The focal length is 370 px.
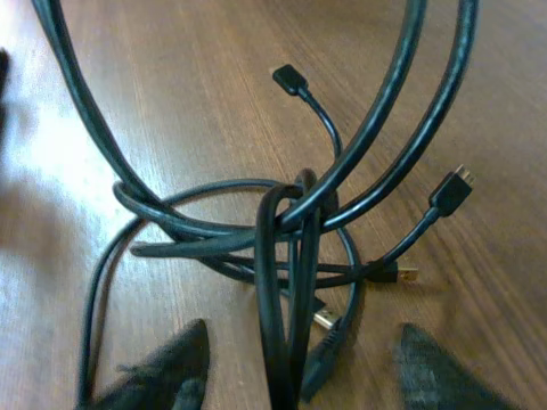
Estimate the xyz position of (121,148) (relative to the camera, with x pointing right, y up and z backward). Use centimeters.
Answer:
(-13.8, 5.2, -35.2)

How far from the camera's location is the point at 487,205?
10.11 inches

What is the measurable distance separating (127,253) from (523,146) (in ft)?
1.055

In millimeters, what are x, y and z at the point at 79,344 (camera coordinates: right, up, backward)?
(-121, -87, -242)

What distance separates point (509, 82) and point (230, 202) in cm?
28.6

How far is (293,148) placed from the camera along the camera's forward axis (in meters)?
0.320

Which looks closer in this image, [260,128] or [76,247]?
[76,247]

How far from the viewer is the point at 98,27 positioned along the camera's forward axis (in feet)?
1.656

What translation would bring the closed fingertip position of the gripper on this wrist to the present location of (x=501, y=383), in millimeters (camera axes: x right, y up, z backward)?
(115, -62, -94)

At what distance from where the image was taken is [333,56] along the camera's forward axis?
39.7cm

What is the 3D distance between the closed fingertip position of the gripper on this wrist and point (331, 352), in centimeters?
13.1

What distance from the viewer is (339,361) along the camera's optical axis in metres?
0.210

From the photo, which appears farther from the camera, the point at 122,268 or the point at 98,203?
the point at 98,203

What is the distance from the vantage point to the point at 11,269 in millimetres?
285

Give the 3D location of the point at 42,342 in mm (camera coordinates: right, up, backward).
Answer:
(-145, -87, -247)

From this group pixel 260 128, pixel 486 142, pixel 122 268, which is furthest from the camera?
pixel 260 128

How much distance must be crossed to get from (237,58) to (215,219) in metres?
0.219

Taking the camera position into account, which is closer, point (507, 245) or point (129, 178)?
point (129, 178)

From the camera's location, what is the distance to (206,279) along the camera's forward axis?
0.840ft

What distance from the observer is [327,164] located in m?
0.303

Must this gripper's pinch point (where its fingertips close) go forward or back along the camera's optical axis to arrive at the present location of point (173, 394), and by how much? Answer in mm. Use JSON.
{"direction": "back", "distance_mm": 24}

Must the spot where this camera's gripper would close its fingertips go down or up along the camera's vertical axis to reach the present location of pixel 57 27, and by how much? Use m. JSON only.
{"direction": "up", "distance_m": 0.095}

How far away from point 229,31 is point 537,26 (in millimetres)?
354

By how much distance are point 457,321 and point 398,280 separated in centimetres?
4.2

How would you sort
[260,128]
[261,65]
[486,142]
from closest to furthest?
[486,142] → [260,128] → [261,65]

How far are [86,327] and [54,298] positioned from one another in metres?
0.038

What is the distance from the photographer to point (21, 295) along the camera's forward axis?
0.270 metres
